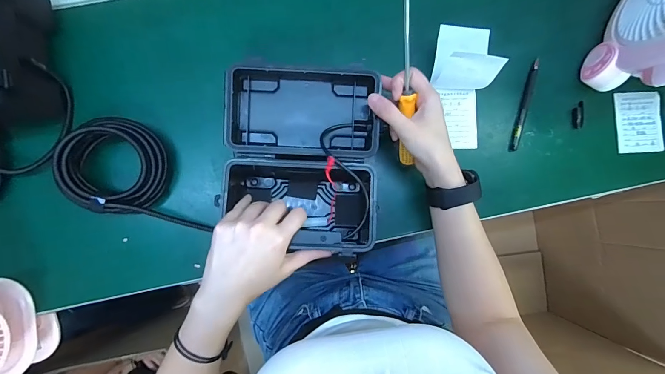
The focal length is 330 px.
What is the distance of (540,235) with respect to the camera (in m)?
1.104

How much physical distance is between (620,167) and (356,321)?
1.421 feet

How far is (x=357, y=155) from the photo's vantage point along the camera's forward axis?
38.6 centimetres

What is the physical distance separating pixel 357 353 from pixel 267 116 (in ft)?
0.913

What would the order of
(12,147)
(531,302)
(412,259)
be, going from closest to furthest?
(12,147) < (412,259) < (531,302)

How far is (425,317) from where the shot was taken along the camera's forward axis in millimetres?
506

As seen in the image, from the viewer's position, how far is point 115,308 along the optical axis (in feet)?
2.844

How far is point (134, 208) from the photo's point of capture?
41.7 centimetres

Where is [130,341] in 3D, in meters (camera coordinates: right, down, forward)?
(-0.539, 0.414, 0.889)

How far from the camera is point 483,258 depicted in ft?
1.305

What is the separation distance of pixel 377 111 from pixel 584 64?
1.095 feet

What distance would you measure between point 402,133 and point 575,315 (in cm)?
99.7

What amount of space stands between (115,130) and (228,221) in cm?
19.6

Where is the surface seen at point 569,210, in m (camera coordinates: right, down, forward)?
(0.689, 0.069, 0.966)

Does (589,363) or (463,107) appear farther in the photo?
(589,363)

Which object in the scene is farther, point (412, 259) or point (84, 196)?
point (412, 259)

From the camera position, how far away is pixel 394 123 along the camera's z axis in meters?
0.370

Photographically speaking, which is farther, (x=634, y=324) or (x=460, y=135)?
(x=634, y=324)

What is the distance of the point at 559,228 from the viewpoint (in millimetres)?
1007

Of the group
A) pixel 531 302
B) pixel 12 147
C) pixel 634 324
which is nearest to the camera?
pixel 12 147

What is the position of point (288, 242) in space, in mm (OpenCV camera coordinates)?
(-47, 59, 356)

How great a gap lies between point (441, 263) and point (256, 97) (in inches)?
12.26

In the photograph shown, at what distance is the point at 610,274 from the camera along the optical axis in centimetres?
86.5
